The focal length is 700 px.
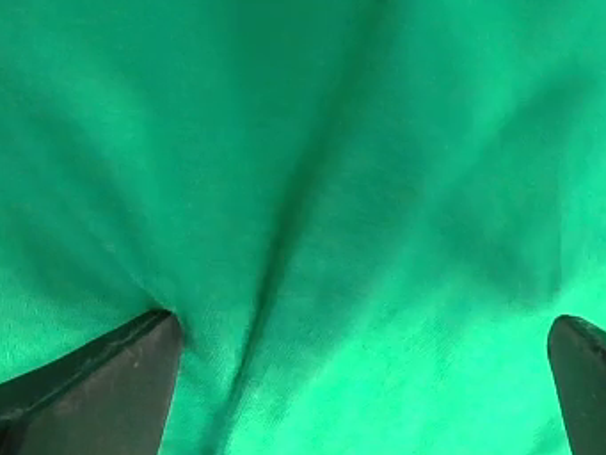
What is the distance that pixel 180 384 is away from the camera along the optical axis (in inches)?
6.37

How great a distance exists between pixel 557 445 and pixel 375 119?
0.129 metres

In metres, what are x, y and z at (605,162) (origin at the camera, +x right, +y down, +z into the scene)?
(0.058, -0.012, 0.127)

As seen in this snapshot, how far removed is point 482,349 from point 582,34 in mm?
82

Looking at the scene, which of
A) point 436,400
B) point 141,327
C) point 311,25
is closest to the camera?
point 311,25

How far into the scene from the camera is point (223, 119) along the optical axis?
0.388 feet

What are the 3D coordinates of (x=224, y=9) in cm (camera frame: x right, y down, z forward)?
(-1.1, -3.3, 10.5)

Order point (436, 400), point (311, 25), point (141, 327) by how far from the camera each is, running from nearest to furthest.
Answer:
point (311, 25), point (141, 327), point (436, 400)

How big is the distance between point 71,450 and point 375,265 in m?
0.065

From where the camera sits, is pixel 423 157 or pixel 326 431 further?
pixel 326 431

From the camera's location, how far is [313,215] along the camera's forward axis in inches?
5.14

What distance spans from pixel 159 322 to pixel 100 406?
0.100 ft

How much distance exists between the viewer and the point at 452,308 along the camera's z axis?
0.153 m

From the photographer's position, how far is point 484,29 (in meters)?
0.108

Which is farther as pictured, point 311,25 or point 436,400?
point 436,400

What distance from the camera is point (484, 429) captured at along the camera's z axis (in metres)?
0.189

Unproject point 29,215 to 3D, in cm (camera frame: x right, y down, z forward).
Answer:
(-4.9, -0.2, 12.9)

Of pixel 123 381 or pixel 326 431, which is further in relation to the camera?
pixel 326 431

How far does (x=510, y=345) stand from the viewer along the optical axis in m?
0.164

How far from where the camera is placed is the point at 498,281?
5.81 inches

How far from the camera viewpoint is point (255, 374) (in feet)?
0.515

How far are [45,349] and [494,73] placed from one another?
105 mm

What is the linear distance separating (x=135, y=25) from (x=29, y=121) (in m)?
0.025
